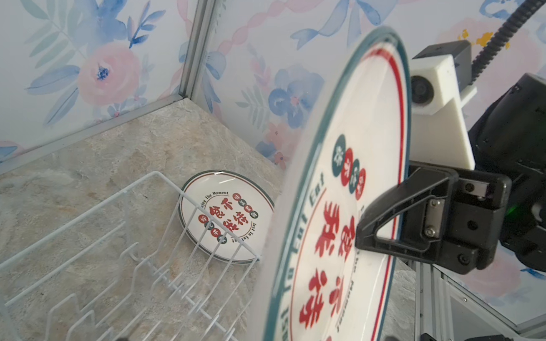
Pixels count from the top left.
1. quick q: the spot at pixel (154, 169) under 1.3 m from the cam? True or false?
true
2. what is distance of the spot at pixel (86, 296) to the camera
0.335 m
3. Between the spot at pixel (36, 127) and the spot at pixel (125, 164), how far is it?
0.144 m
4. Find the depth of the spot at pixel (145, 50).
0.586 m
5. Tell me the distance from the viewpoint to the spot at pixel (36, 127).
0.448 m
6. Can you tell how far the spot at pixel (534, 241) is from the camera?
0.239 m
